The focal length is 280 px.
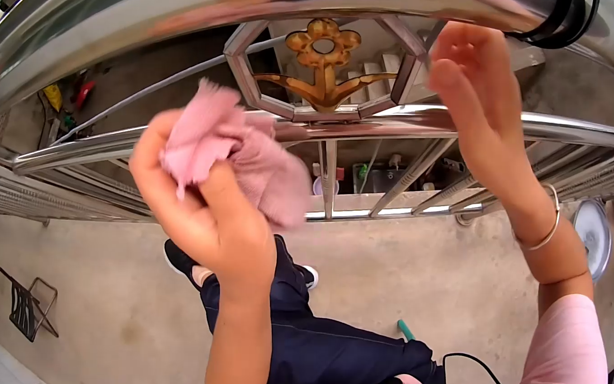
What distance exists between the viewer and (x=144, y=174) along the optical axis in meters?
0.124

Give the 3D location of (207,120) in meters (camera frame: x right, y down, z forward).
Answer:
(-0.046, -0.033, 0.121)

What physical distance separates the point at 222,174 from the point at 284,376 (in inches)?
12.58

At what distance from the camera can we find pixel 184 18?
0.289 ft

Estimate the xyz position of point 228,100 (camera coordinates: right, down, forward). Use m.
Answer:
(-0.037, -0.043, 0.124)

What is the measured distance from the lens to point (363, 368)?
0.369m

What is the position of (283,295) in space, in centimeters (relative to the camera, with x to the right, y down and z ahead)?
(-4.0, 18.0, 46.2)

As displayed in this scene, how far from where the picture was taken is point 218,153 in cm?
12.9

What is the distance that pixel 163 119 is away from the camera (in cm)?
12.0

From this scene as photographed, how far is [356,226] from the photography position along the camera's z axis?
0.947 metres

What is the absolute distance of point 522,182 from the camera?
15.7 cm

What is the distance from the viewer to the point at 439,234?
0.925 metres

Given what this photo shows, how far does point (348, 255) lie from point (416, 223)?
270 millimetres

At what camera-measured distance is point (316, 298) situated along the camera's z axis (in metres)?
0.897
